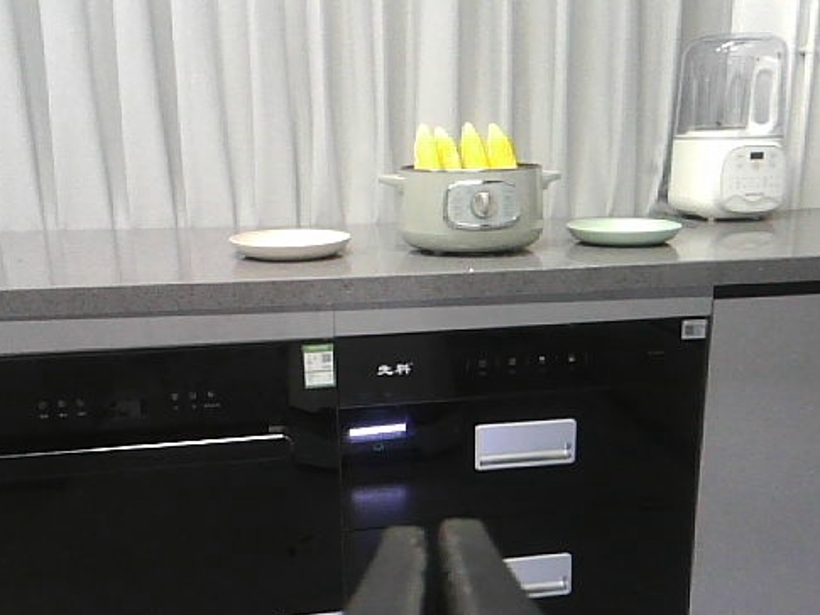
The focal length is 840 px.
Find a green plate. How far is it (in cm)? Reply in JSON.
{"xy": [623, 230], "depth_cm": 138.8}
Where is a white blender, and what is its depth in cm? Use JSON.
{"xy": [731, 125], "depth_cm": 174.0}
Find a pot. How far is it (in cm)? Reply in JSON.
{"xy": [470, 210], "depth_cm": 127.4}
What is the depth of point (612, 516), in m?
1.374
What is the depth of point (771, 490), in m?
1.408
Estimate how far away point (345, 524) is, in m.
1.294
